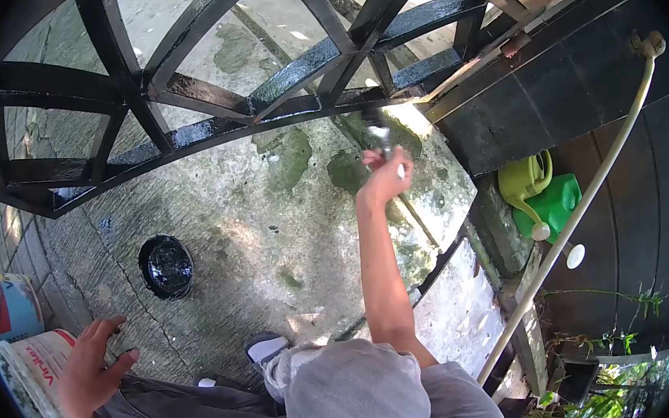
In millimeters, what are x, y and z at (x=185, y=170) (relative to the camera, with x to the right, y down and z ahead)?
(-352, -90, 494)

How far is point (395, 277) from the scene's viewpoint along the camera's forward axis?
0.395 meters

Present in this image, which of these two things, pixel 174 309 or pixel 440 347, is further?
pixel 440 347

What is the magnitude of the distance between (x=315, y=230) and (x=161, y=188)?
0.390 metres

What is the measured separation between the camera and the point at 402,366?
0.518ft

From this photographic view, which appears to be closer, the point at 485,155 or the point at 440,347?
the point at 485,155

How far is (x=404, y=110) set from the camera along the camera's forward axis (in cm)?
57.5

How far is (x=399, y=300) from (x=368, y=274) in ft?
0.234

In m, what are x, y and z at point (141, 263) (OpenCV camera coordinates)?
(-0.435, 0.124, 0.415)

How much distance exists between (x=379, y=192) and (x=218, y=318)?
0.460 m

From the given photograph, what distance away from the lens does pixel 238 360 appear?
1.611 feet

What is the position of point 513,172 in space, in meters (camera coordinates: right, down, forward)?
(0.586, -0.118, 0.638)

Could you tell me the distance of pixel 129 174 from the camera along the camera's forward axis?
11.48 inches

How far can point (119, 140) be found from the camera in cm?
46.1

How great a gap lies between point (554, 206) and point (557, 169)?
1.149ft

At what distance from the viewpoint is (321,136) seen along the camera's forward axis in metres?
0.532

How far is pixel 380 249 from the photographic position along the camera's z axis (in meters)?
0.397

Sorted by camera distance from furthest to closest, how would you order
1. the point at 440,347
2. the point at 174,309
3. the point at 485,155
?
the point at 440,347 > the point at 485,155 > the point at 174,309

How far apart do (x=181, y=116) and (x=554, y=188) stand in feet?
3.725

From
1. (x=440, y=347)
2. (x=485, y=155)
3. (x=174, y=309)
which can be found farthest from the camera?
(x=440, y=347)

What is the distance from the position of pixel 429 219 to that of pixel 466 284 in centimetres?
39.9

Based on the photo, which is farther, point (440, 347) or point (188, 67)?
point (440, 347)

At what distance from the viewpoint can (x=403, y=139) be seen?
0.573m
